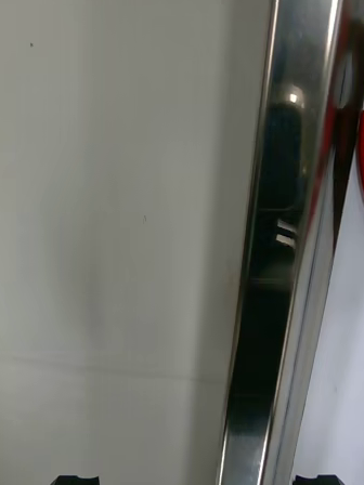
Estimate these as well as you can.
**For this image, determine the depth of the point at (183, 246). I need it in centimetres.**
In this image, the depth of the point at (183, 246) is roughly 11.8cm.

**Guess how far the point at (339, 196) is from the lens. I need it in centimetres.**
Measured from the camera, the point at (339, 196) is 10.0cm away.

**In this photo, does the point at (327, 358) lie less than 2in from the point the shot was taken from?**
no

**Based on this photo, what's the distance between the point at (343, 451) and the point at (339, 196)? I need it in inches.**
The distance from the point at (343, 451) to the point at (339, 196) is 3.1in.

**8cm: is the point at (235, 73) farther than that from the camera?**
yes

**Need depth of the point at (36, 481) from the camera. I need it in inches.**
The point at (36, 481) has a depth from the camera of 5.9in.

